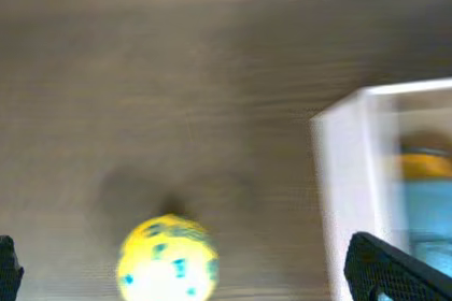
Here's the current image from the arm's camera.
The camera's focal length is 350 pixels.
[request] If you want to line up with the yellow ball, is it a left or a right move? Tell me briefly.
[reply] From what I can see, left.
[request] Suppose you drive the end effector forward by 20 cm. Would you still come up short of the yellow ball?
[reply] nope
